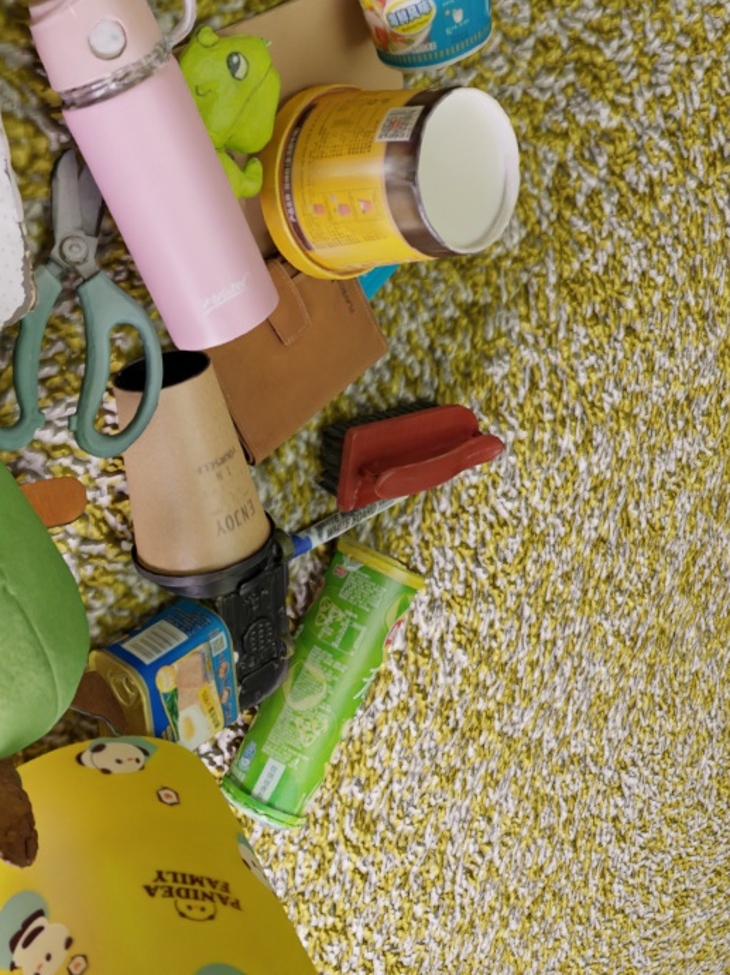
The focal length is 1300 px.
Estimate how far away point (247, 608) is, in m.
0.89
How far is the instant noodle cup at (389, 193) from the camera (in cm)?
76.8
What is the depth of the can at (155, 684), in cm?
87.4
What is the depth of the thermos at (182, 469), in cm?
79.5
